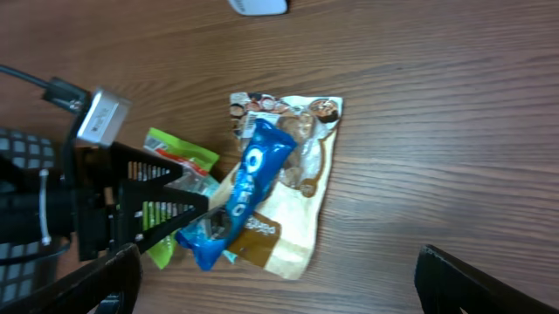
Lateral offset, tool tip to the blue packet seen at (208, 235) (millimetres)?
82 mm to the left
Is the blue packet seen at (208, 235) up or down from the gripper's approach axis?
down
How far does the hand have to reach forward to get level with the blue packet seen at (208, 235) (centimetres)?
19.1 cm
